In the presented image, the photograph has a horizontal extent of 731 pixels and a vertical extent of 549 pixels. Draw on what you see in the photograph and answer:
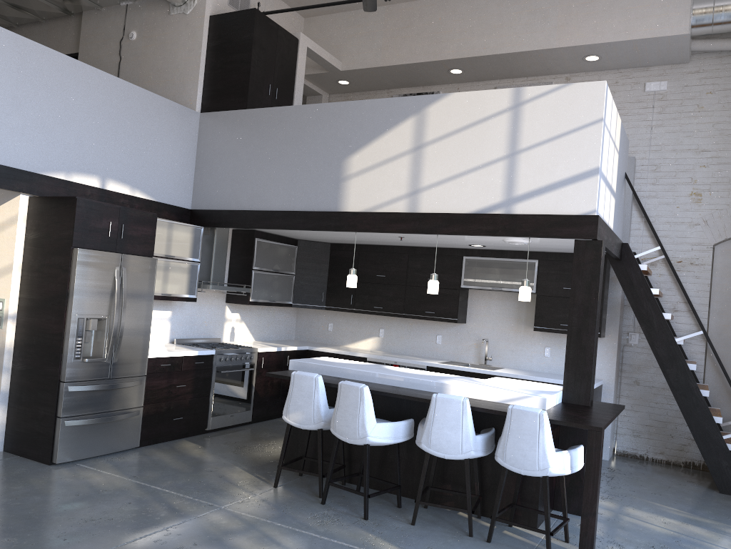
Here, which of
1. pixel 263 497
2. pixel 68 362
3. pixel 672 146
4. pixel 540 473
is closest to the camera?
pixel 540 473

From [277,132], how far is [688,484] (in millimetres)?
5507

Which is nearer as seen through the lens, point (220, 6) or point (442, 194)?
point (442, 194)

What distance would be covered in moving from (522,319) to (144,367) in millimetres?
4348

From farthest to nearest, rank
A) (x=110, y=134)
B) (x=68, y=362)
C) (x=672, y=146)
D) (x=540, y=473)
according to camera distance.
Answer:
(x=672, y=146) → (x=110, y=134) → (x=68, y=362) → (x=540, y=473)

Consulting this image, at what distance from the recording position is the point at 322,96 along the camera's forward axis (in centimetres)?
946

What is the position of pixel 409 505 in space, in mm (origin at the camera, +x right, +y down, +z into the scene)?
(341, 1711, 4914)

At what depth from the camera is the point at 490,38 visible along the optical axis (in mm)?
7602

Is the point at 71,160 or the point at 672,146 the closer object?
the point at 71,160

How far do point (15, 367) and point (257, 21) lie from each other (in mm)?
4328

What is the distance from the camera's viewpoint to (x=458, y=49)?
7788 millimetres

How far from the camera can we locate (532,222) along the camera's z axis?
5.31 meters

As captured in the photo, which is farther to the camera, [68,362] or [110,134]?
[110,134]

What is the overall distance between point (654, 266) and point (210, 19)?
19.3 ft

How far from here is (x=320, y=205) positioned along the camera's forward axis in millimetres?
6338

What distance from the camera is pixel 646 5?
268 inches

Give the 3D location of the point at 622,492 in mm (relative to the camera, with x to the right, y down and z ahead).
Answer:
(2372, 1913, 5834)

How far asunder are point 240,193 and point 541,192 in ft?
10.5

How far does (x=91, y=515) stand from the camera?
4.13 metres

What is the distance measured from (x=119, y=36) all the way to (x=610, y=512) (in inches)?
297

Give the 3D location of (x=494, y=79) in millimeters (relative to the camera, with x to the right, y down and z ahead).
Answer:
(1713, -2716, 8416)

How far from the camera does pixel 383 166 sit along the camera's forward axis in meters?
6.04

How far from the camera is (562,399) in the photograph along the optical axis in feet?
16.8
